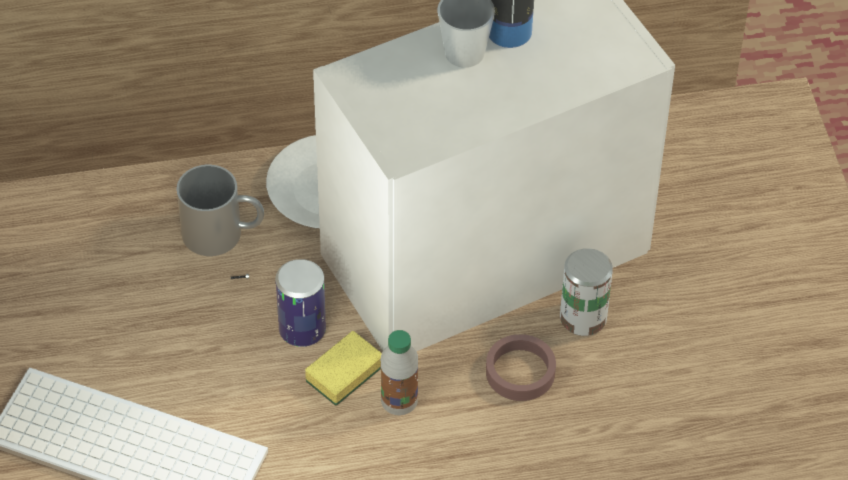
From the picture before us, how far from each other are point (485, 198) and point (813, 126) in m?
0.69

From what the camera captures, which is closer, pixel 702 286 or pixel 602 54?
pixel 602 54

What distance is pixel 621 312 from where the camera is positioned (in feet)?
10.97

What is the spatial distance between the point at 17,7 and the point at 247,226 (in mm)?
557

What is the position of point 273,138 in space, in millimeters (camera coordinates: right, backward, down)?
(-253, -3984, -171)

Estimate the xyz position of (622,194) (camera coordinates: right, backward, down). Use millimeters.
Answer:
(273, -3265, -63)

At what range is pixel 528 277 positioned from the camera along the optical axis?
3.30m

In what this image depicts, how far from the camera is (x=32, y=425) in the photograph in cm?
319.5

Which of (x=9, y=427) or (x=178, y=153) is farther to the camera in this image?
(x=178, y=153)

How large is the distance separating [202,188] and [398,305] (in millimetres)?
390

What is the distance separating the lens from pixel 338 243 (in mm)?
3297

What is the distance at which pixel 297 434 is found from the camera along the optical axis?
3.21m

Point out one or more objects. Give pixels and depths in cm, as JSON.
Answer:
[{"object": "mug", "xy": [212, 210], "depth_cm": 331.9}, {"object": "sponge", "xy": [344, 368], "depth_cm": 324.3}]

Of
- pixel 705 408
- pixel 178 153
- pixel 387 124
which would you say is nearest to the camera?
pixel 387 124

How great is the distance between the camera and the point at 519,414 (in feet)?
10.61

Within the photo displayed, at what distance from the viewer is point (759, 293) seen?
132.53 inches

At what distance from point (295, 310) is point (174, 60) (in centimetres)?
71.8

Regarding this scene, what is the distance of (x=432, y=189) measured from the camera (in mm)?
3036
